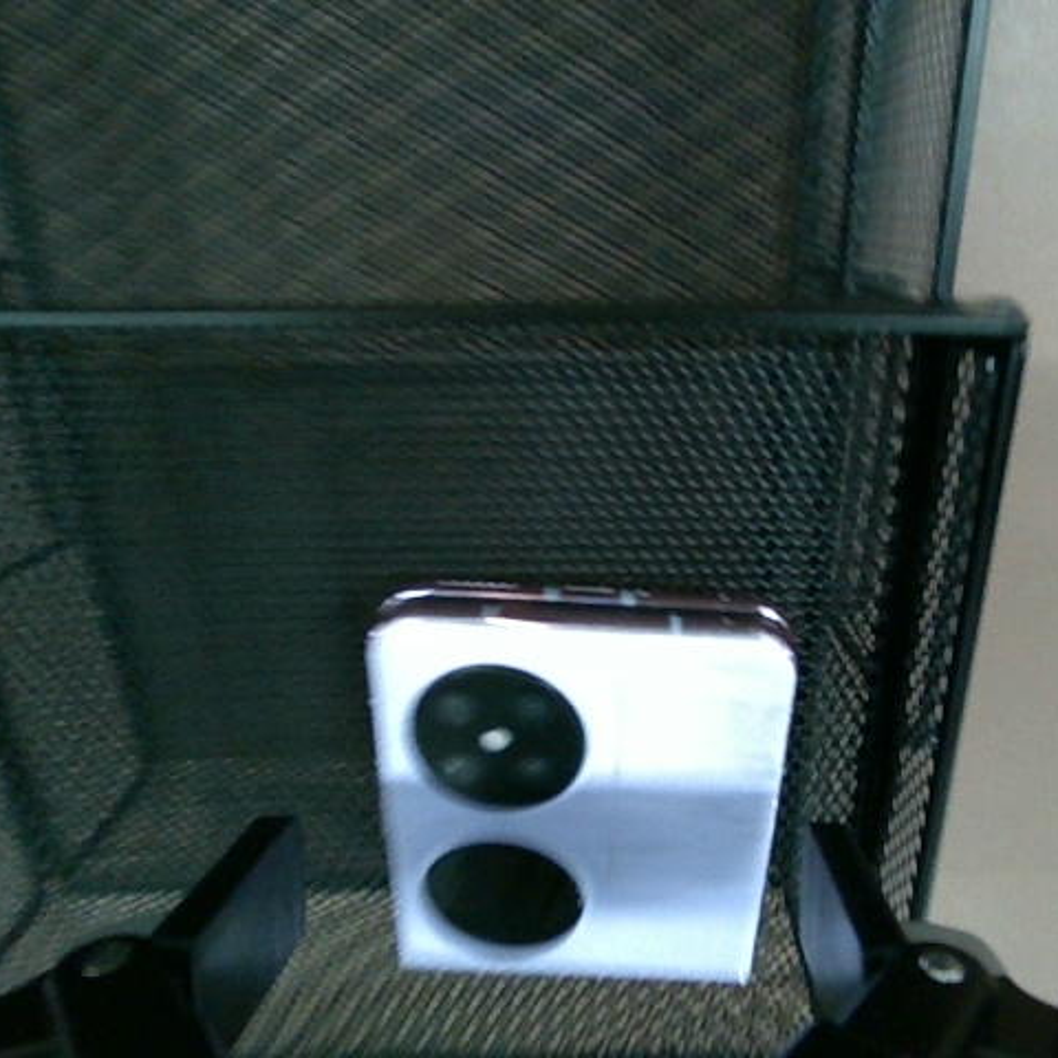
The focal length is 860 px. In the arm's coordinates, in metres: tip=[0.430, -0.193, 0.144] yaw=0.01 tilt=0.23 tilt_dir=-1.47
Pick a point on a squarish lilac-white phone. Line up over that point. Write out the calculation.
Squarish lilac-white phone: at (585, 794)
Going straight down, the gripper lands at: (561, 806)
Offset right in the image ≈ 0.005 m
Offset up in the image ≈ 0.003 m
Image right, in the arm's axes = (cos(yaw), sin(yaw)) = (cos(0.01), sin(0.01)) = (1.000, 0.010)
Image up, in the arm's axes = (-sin(yaw), cos(yaw)) = (-0.010, 1.000)
Move = offset right * image right + offset up * image up = 0.005 * (1.000, 0.010) + 0.003 * (-0.010, 1.000) = (0.005, 0.003) m
Target = tip + move = (0.430, -0.193) + (0.005, 0.003) = (0.435, -0.190) m
Length of the move = sqrt(0.005^2 + 0.003^2) = 0.006 m
Lined up already (within 0.02 m)? 0.006 < 0.02, so yes
